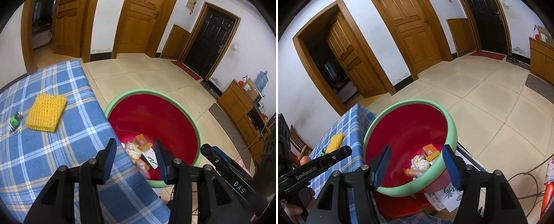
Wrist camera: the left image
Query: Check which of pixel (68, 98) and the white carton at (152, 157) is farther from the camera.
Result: the white carton at (152, 157)
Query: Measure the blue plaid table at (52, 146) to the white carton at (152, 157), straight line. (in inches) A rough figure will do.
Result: around 14 inches
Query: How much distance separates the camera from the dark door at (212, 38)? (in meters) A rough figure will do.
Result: around 1.51 meters
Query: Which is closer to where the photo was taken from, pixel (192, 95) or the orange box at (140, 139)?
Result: the orange box at (140, 139)
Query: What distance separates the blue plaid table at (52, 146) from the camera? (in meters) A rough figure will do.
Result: around 0.12 meters
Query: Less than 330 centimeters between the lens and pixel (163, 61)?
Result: yes
